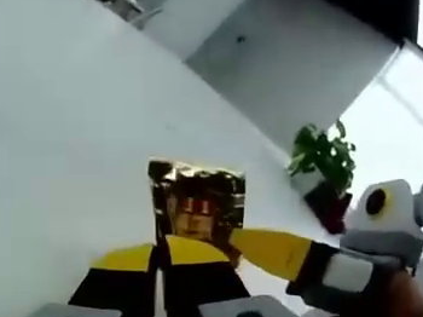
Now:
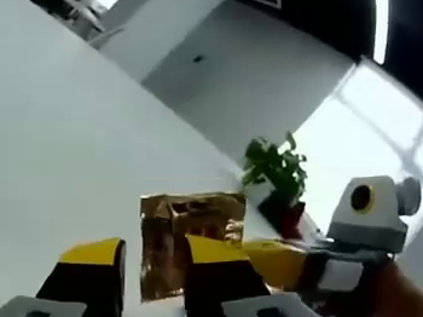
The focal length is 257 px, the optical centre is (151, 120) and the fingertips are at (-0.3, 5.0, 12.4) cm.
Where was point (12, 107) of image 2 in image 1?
[37, 96]
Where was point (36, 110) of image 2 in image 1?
[67, 98]
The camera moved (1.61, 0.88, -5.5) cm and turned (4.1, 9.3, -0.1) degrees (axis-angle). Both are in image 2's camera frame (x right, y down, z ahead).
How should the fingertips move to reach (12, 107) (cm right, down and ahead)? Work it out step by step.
Match in image 1: (37, 96)
Lens distortion: too large to triangulate
Depth by eye: about 26.1 cm
Right of the camera: about -15.8 cm
Down from the camera: about -1.6 cm
From the fingertips = (right, down, depth) - fingertips = (-15.8, -1.6, 26.1) - (-0.3, 5.0, 12.4) = (-15.5, -6.6, 13.7) cm
Between the fingers? no
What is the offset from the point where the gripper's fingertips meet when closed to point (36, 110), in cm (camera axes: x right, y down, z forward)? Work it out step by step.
Match in image 1: (67, 98)
Lens distortion: too large to triangulate
Depth by eye: about 29.8 cm
Right of the camera: about -14.3 cm
Down from the camera: about -1.3 cm
From the fingertips = (right, down, depth) - fingertips = (-14.3, -1.3, 29.8) - (-0.3, 5.0, 12.4) = (-14.0, -6.3, 17.4) cm
Between the fingers? no
